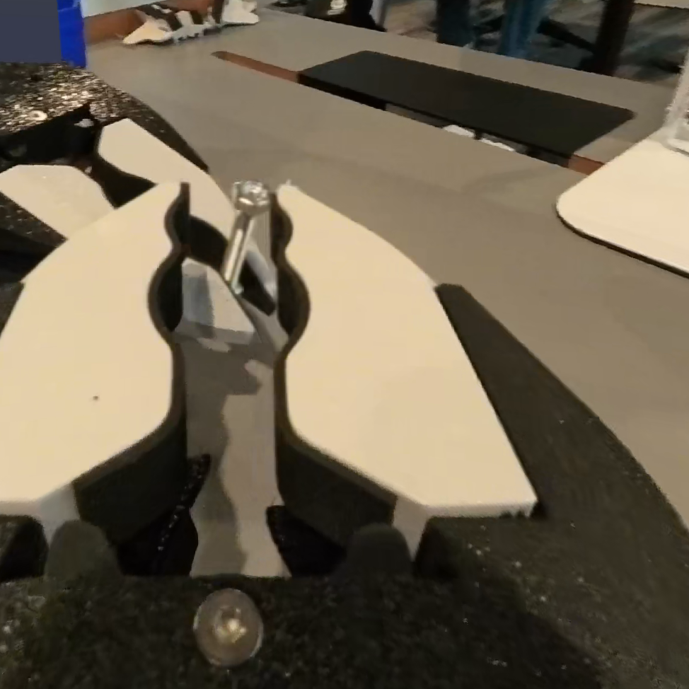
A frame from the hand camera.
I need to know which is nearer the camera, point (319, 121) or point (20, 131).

Point (20, 131), it seems.

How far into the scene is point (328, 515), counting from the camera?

About 3.0 in from the camera.

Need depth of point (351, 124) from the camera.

That's 16.2 in.

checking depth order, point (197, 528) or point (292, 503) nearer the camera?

That's point (292, 503).

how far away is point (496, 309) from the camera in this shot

About 10.5 in.

